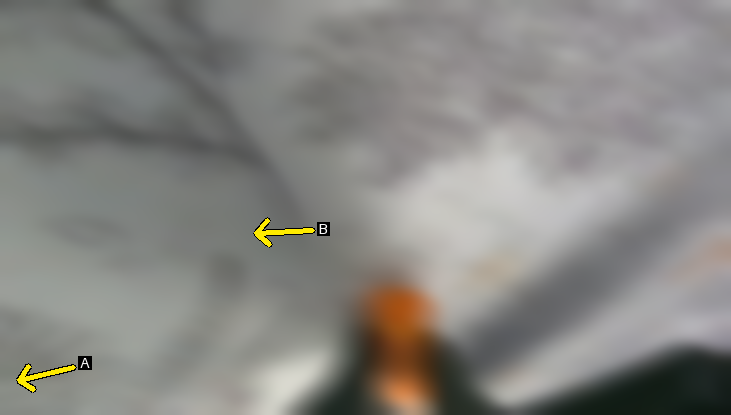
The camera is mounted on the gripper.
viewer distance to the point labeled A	9.5cm
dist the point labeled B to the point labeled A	4.1cm
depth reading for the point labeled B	9.7cm
